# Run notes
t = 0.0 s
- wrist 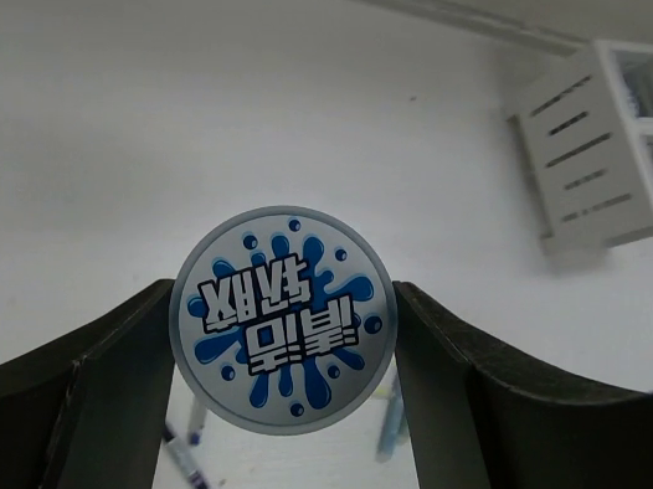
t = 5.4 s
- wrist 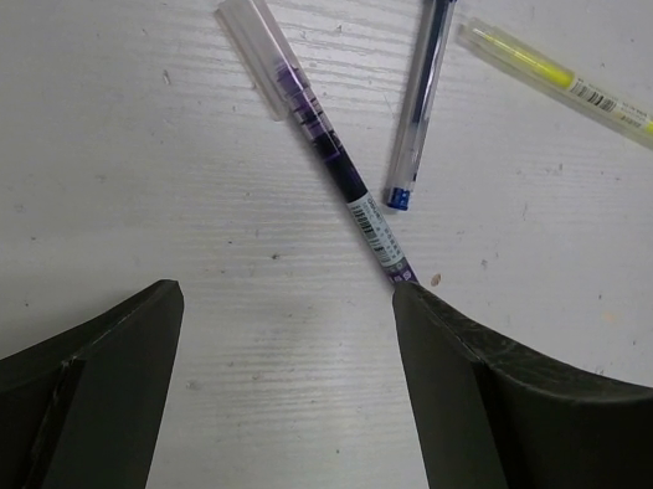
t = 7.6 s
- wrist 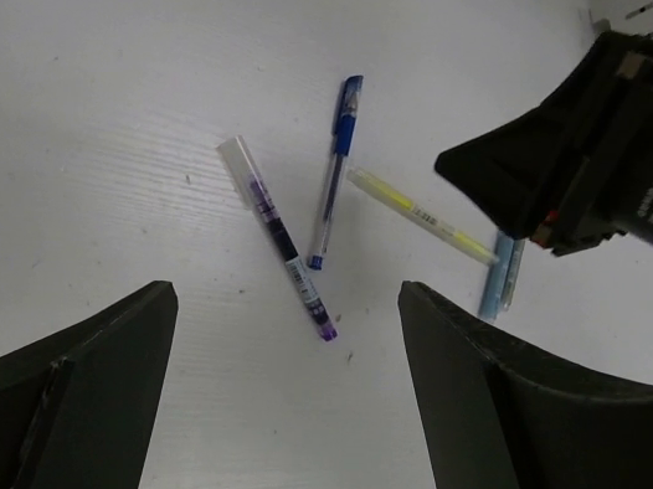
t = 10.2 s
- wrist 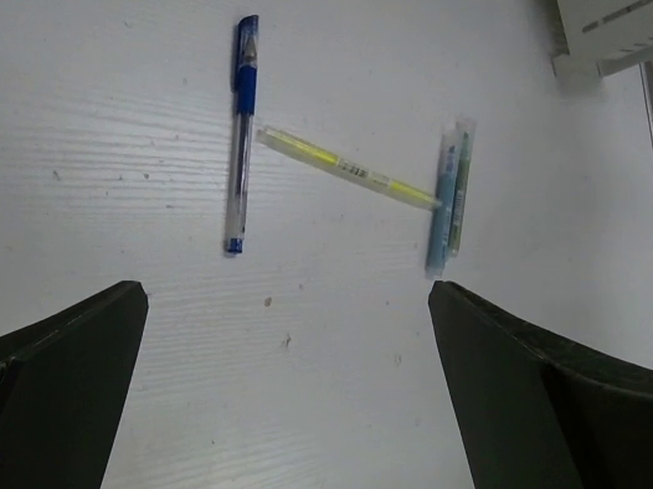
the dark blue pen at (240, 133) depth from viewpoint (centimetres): 28.4
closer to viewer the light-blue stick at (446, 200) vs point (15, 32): point (15, 32)
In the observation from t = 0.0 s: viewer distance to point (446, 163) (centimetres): 53.0
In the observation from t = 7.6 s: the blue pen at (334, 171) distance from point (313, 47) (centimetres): 9.2
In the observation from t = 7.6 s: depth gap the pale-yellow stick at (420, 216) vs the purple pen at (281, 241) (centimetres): 6.8
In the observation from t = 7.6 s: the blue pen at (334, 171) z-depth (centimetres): 33.4
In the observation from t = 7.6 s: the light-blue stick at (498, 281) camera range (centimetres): 40.3
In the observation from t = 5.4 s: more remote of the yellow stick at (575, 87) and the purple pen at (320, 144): yellow stick
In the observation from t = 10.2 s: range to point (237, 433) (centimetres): 26.5
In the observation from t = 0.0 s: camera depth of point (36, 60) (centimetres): 39.6
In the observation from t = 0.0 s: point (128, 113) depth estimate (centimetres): 41.4
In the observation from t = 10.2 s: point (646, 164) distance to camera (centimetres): 61.5
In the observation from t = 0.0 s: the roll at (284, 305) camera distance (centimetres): 12.5
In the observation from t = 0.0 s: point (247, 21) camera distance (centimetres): 48.4
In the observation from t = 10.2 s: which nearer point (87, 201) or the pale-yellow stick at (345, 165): point (87, 201)
